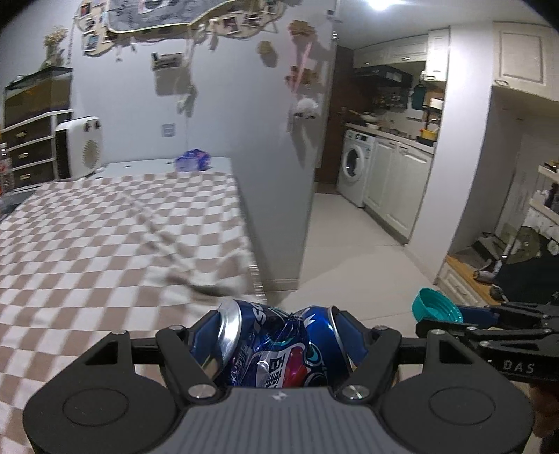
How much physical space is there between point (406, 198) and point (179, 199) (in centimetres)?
200.8

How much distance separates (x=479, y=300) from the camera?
1.290 meters

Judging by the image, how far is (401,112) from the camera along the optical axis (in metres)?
2.541

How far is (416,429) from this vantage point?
0.138 feet

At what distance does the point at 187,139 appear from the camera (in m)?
1.003

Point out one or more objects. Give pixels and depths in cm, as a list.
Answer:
- white heater [78,144]: 65.7 cm
- crushed blue soda can [276,349]: 12.1 cm
- purple bag [192,160]: 79.8 cm
- brown-and-white checkered cloth [105,237]: 42.9 cm
- washing machine [354,171]: 281.7 cm

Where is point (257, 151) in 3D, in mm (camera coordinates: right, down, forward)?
(-98, -462, 1096)

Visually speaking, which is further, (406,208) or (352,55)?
(352,55)

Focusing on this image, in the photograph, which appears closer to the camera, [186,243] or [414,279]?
[186,243]

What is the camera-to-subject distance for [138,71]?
0.773 meters

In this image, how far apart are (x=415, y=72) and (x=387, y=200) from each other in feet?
5.032

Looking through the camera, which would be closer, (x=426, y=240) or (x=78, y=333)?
(x=78, y=333)

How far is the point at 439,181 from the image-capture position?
5.317 ft

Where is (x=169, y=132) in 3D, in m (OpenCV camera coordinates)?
(-0.473, -0.530, 0.967)

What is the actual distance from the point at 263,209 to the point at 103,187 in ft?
2.501

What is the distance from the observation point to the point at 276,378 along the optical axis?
113mm

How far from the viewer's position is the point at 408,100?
7.767 feet

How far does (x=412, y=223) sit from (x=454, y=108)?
3.392 feet
